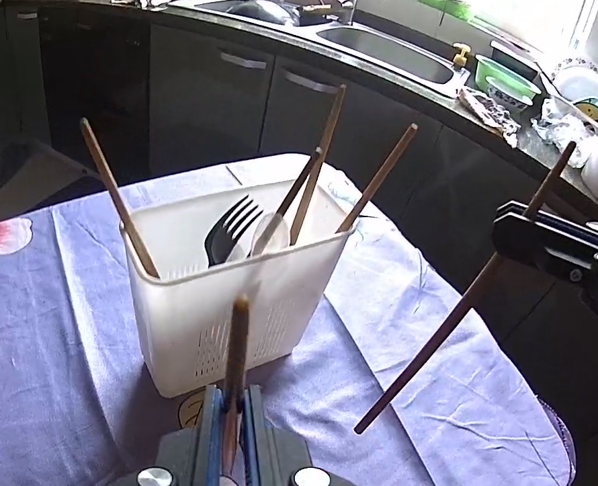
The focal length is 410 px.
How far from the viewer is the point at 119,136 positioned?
1322 millimetres

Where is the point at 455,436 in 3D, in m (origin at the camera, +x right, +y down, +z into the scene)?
(0.157, 0.177, 0.347)

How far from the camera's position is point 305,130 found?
3.179 feet

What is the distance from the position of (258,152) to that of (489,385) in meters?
0.84

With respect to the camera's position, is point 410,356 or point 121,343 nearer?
point 121,343

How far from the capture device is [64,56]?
1.21m

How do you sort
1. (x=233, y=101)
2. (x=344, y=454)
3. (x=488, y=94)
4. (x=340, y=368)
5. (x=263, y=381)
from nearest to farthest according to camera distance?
(x=344, y=454) < (x=263, y=381) < (x=340, y=368) < (x=488, y=94) < (x=233, y=101)

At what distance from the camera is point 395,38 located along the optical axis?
3.932 ft

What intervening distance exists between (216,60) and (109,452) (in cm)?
94.8

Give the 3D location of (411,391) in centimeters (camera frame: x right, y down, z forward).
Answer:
(11.2, 13.8, 37.1)

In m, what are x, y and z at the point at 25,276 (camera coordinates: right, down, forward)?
(-0.280, 0.028, 0.359)

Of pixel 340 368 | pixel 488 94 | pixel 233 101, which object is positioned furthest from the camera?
pixel 233 101

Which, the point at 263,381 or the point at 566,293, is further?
the point at 566,293

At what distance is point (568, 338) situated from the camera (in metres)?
0.86

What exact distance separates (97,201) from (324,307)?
298 mm

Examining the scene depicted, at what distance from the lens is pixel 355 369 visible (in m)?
0.38

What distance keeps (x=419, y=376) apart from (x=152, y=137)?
3.747 ft

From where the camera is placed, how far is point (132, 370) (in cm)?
31.9

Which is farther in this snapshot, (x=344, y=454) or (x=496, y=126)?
(x=496, y=126)

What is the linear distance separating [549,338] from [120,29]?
4.732 feet

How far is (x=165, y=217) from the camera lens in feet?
0.82

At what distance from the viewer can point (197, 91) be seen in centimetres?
105.9

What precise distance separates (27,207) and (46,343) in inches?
54.64
